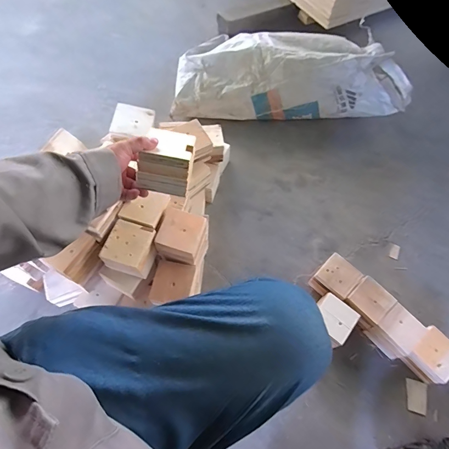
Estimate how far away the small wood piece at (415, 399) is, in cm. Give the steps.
Edges: (416, 380), (416, 413)
True size ~ 8.1 cm
Size in pixels = 413 - 380 = 33 px
Focal length ~ 320 px
Distance from the camera = focal length * true size / size in pixels = 320 * 8.1 / 33 = 78.5 cm
